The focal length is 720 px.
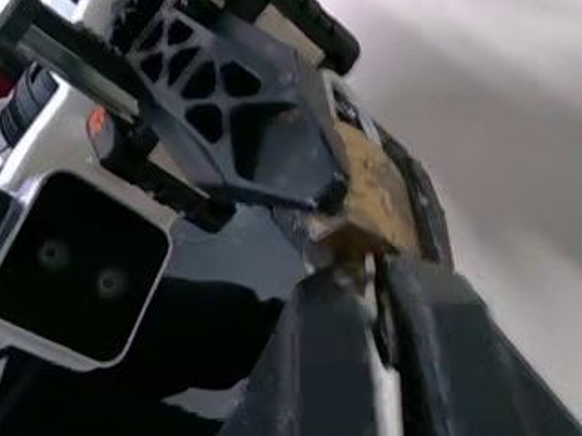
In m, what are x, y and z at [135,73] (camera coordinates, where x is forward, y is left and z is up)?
(0.153, 0.033, 0.030)

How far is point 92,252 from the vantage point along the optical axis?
0.18 m

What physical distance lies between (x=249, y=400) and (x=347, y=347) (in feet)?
0.04

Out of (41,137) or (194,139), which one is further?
(41,137)

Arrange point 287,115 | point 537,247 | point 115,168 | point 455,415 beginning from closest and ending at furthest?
point 455,415 < point 287,115 < point 115,168 < point 537,247

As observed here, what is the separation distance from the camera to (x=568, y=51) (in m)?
0.23

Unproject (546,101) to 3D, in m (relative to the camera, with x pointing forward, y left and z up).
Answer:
(0.238, -0.085, 0.039)

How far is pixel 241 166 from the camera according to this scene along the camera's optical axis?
0.12 meters

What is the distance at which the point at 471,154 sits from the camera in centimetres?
26.1

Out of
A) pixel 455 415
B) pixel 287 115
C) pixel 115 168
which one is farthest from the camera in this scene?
pixel 115 168

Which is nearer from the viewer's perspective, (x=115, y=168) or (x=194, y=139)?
(x=194, y=139)

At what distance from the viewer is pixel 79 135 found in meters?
0.17

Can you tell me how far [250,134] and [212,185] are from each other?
0.035 ft

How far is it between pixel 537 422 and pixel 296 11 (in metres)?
0.13

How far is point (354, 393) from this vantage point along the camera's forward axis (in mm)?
65

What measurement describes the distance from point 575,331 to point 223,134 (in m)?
0.13

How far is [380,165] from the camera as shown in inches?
4.67

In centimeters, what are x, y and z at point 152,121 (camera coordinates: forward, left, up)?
(15.0, 2.9, 2.0)

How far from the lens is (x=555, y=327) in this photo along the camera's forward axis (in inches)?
8.17

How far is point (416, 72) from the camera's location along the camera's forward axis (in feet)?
1.01

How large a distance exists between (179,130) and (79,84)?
0.03 meters

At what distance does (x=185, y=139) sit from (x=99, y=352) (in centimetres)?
7.3
